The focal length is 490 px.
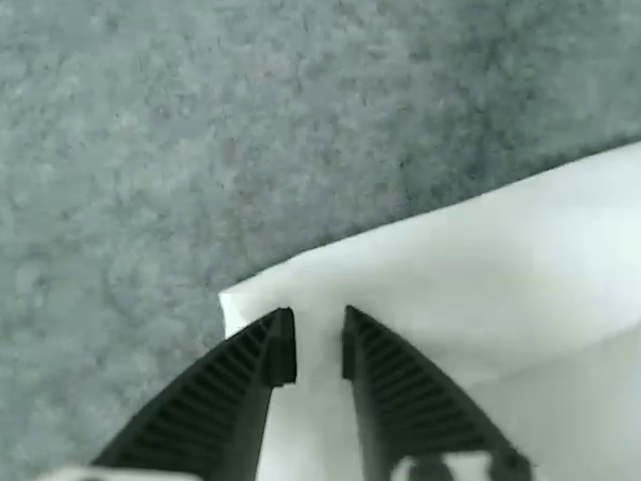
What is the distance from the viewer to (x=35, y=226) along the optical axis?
0.524ft

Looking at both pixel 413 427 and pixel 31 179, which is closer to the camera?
pixel 413 427

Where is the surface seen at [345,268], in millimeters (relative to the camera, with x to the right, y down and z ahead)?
(7, 7, 130)

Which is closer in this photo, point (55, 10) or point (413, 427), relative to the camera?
point (413, 427)

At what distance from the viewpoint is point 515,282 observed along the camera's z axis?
126mm

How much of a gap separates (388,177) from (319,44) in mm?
50

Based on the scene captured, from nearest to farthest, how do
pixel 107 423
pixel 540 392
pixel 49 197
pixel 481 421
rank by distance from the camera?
pixel 481 421, pixel 540 392, pixel 107 423, pixel 49 197

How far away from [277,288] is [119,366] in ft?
0.173

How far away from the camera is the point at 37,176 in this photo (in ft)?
0.538

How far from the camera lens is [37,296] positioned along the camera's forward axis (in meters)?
0.153

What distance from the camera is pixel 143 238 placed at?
151 mm

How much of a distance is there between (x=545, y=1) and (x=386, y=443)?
13.1cm

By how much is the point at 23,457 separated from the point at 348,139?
0.132 metres

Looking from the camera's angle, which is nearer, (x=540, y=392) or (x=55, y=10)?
(x=540, y=392)

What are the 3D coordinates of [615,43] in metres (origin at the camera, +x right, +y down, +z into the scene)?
(0.082, -0.054, 0.135)

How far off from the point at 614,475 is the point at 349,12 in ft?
0.477

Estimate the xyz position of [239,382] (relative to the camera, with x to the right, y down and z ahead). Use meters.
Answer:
(-0.017, 0.030, 0.102)

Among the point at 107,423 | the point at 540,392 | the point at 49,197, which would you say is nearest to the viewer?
the point at 540,392

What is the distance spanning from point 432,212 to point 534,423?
5.8 cm

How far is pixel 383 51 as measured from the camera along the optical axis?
0.149 m

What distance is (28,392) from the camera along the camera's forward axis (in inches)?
5.76

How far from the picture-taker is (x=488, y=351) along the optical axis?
12.2 centimetres

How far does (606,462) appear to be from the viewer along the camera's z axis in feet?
0.370
